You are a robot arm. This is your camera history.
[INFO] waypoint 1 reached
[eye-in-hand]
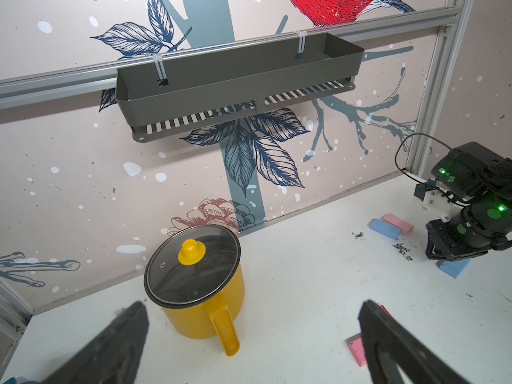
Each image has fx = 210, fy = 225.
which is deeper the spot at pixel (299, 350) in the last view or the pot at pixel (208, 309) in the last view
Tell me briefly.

Farther: the spot at pixel (299, 350) in the last view

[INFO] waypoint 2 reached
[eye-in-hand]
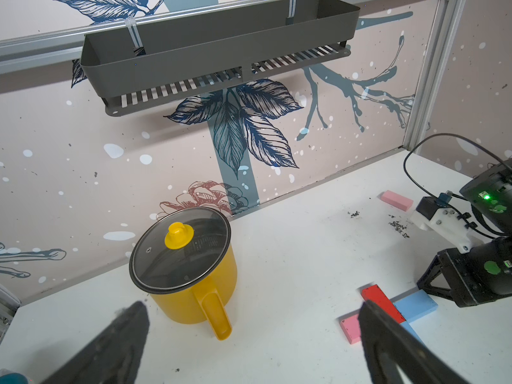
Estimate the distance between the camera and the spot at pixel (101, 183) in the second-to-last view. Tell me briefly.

Its depth is about 46 centimetres.

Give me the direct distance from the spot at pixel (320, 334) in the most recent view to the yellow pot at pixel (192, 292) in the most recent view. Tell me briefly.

The distance is about 21 centimetres.

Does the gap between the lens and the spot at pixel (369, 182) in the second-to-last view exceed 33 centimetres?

Yes

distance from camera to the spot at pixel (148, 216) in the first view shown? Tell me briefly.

Around 53 centimetres.

